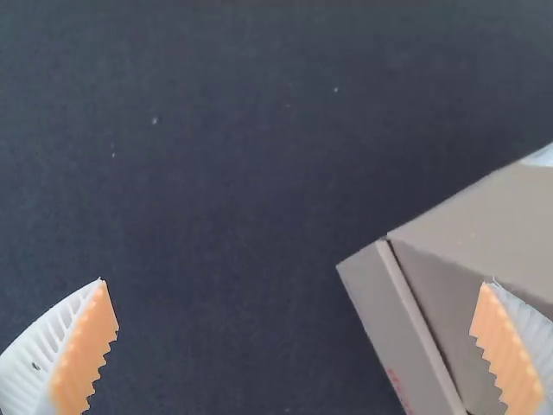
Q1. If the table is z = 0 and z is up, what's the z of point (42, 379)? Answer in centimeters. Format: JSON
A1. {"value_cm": 20.3}

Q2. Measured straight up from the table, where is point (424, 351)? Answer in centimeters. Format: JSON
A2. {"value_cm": 8.7}

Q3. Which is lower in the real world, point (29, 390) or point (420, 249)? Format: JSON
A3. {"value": "point (420, 249)"}

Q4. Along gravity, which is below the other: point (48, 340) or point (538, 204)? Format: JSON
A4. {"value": "point (538, 204)"}

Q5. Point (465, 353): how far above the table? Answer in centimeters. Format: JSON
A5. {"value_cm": 11.4}

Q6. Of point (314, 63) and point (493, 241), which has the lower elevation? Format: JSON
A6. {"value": "point (314, 63)"}

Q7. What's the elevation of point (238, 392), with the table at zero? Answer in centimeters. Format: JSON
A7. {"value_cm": 0.0}

